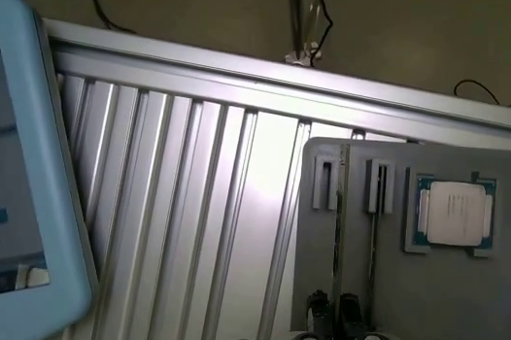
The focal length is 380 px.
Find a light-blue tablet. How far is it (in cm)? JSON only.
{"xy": [29, 172], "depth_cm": 23.0}
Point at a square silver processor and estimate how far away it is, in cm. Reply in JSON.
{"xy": [456, 214], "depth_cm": 25.2}
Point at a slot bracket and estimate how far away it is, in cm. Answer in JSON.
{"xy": [325, 186], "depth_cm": 26.3}
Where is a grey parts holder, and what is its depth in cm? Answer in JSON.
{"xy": [457, 297], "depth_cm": 26.4}
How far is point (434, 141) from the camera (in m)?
0.272
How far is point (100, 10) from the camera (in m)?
1.112
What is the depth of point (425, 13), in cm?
112.3
